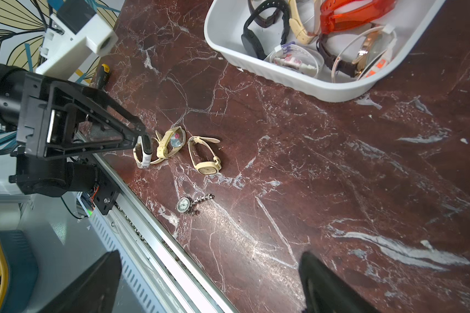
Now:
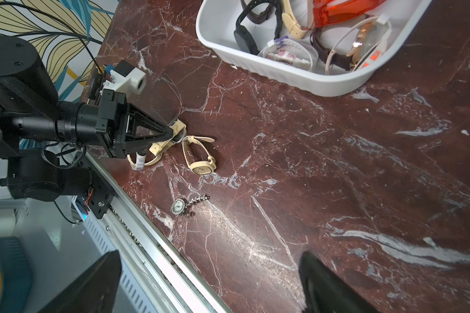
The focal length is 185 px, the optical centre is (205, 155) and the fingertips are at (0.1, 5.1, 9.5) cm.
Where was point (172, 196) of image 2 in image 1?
[177, 194]
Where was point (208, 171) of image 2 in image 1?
[213, 172]
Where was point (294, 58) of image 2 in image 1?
[300, 64]
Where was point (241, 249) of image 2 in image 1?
[244, 247]
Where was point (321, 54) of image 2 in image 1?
[327, 60]
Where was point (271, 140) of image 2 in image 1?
[276, 143]
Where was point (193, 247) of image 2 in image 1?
[197, 244]
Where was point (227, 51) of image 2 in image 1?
[234, 55]
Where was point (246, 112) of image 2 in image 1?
[252, 115]
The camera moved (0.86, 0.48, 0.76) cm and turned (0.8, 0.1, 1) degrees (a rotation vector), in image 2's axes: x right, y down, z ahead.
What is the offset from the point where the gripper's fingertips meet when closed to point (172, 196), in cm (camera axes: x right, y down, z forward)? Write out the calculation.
Match in image 1: (177, 194)
Lens distortion: small
Without the rotation = (177, 194) rotated by (-0.8, -0.1, -1) degrees = (177, 197)
Parallax in x = 177 - 172 = 5 px, too small to triangulate
Depth ~ 33.3 cm
Right of the camera ~ -6.0 cm
Down from the camera ~ 6.8 cm
From the fingertips = (right, down, depth) - fingertips = (-6.0, 6.8, 33.3) - (0.1, 5.1, 9.5) = (-6.1, 1.7, 23.8) cm
Is that point where the fingertips would close? no
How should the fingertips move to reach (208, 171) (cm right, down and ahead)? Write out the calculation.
Match in image 1: (213, 172)
Lens distortion: small
Without the rotation = (213, 172) rotated by (-0.8, -0.1, -1) degrees = (213, 174)
Parallax in x = 213 - 208 = 5 px, too small to triangulate
Depth ~ 29.5 cm
Right of the camera ~ 0.5 cm
Down from the camera ~ 2.4 cm
From the fingertips = (right, down, depth) - fingertips = (0.5, 2.4, 29.5) - (0.1, 5.1, 9.5) = (0.4, -2.7, 20.0) cm
Is that point where the fingertips would close? no
